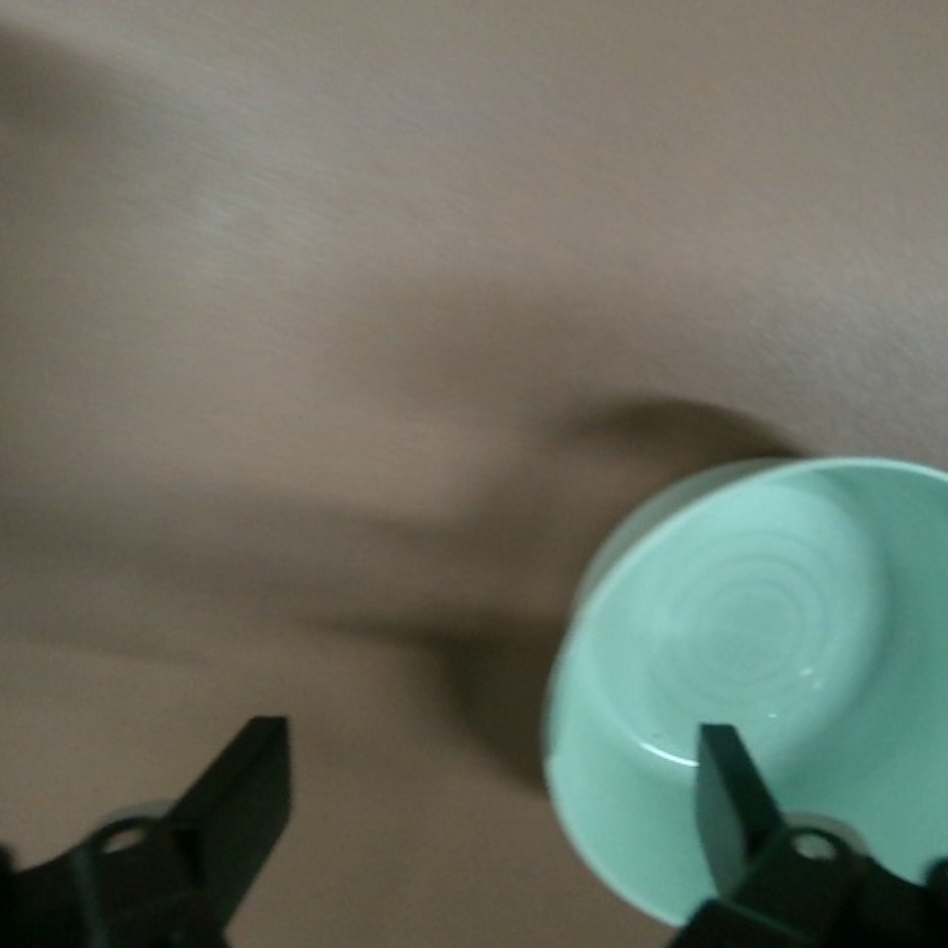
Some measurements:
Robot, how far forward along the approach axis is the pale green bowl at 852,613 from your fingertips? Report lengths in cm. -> Approximately 4.9 cm.
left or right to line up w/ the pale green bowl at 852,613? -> Right.
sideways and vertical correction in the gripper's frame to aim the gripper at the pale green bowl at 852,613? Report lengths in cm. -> 9.6 cm to the right; 2.2 cm up.
